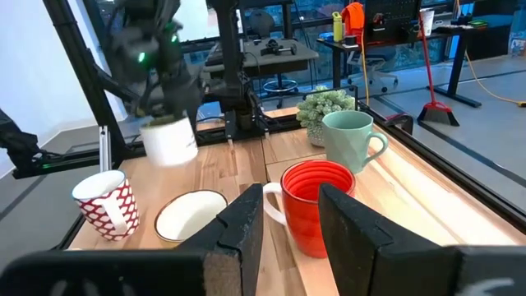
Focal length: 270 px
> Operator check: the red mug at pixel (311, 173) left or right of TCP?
right
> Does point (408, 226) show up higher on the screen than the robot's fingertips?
no
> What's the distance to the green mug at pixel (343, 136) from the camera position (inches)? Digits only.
17.6
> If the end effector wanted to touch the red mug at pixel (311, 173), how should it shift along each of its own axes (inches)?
1.8 to the right, 3.8 down and 8.7 forward
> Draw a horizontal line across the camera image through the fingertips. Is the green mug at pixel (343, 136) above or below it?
above
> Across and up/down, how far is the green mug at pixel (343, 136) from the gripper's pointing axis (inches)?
4.6 to the right and 3.3 down
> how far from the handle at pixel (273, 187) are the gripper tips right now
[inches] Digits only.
9.1
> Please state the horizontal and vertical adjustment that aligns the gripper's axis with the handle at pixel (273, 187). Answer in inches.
0.2 to the left and 4.3 down
